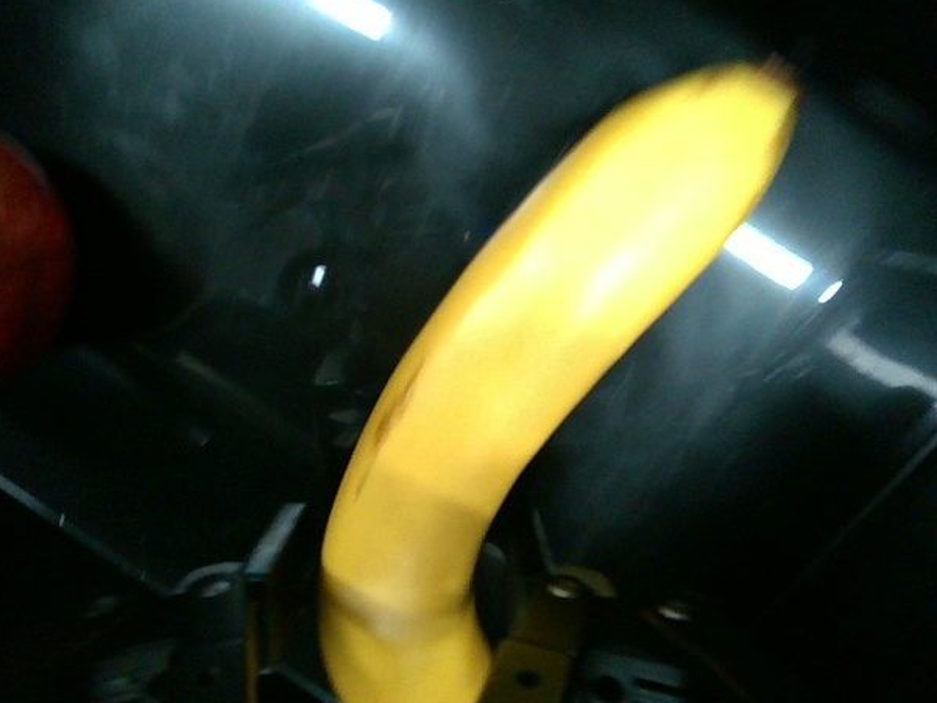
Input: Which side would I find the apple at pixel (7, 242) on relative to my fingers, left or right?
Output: left
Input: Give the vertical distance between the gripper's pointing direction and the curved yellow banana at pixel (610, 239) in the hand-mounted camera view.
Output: up: 8.4 cm
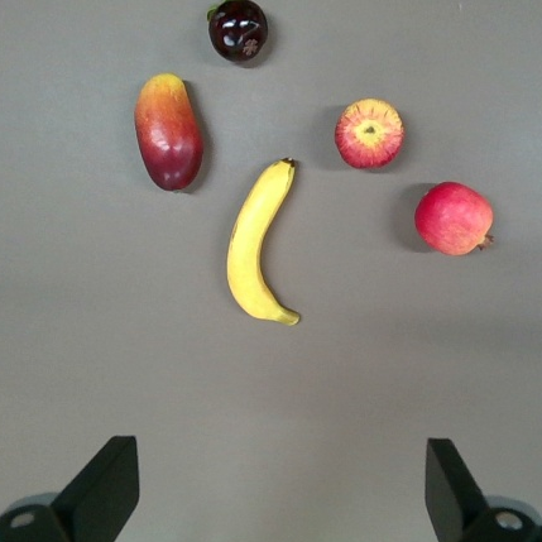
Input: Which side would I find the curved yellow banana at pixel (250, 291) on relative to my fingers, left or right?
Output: left
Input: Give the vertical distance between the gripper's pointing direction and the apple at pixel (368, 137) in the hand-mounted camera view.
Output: up: 17.3 cm
